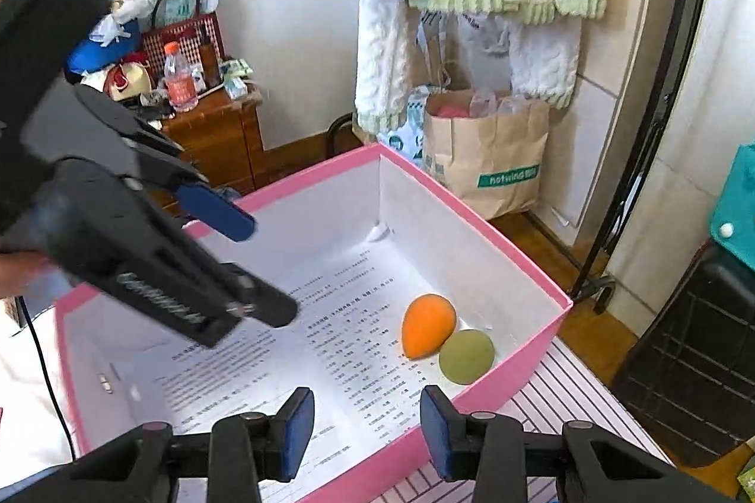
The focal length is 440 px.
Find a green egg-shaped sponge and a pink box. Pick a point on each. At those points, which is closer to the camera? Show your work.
Green egg-shaped sponge: at (467, 354), depth ≈ 31.2 cm
Pink box: at (359, 234), depth ≈ 41.0 cm
Compare the depths: 31.2 < 41.0
Closer to the camera: green egg-shaped sponge
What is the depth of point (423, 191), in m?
0.33
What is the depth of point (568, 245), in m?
1.28
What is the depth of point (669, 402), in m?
0.78
